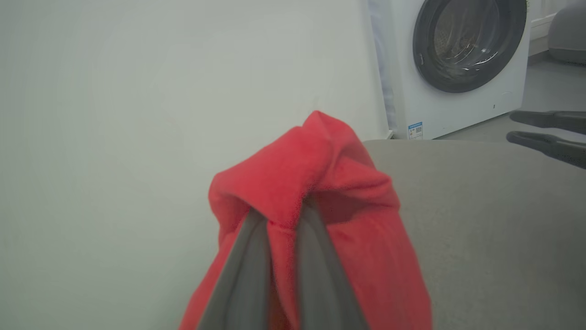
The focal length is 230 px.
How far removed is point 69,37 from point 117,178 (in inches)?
9.40

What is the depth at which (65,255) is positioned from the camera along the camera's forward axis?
348 millimetres

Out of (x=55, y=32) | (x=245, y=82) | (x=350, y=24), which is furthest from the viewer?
(x=350, y=24)

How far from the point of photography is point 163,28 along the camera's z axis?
419mm

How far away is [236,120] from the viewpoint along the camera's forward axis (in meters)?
0.53

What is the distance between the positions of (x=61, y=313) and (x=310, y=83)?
736 mm

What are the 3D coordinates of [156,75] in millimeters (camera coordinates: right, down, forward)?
(-257, -155, 418)

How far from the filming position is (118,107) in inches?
15.12

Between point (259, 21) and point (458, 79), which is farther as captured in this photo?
point (458, 79)

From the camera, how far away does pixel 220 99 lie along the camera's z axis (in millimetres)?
502

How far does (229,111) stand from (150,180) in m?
0.22

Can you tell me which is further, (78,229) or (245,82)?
(245,82)

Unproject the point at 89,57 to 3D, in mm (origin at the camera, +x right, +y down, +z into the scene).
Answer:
(-334, -165, 352)

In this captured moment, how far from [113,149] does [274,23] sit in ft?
1.53

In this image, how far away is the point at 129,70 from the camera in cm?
39.0

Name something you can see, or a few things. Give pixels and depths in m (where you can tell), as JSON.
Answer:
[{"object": "white washing machine", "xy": [467, 59], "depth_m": 0.773}, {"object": "red fabric", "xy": [321, 183]}]

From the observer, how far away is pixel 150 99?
41.4 centimetres

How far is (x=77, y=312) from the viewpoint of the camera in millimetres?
360
